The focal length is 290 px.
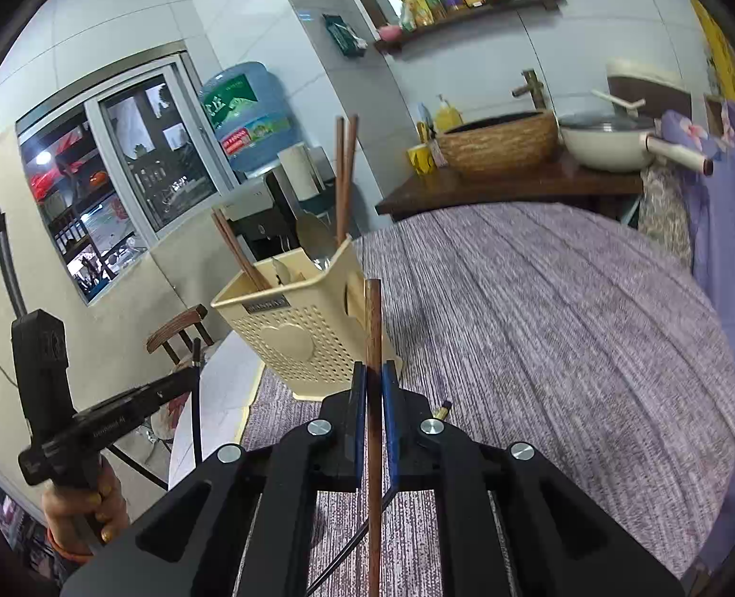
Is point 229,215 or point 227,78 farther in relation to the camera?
point 229,215

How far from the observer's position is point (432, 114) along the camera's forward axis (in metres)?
1.000

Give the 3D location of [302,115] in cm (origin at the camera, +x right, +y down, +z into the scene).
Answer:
(-23.4, -64.5, 87.5)

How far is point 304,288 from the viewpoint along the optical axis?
20.8 cm

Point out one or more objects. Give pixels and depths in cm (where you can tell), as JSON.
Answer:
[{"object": "woven basket", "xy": [500, 140], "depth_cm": 59.0}, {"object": "pan", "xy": [605, 145]}, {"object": "purple striped cloth", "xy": [562, 321], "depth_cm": 26.1}, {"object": "brown chopstick", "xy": [372, 321]}]

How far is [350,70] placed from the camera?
0.785m

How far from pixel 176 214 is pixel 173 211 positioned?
0.81 inches

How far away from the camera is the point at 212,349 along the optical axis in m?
0.799

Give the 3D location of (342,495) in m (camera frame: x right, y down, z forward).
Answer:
(-0.022, 0.171, 0.212)

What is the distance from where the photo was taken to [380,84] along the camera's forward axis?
0.906 metres

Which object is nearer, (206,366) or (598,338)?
(598,338)

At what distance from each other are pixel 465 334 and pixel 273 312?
20.5cm

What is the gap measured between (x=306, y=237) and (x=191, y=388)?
163 mm

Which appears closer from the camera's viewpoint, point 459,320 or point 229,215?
point 459,320

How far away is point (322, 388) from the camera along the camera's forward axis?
303 millimetres

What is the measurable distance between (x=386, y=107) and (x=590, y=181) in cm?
77.7

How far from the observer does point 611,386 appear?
7.03 inches

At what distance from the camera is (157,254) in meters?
0.823
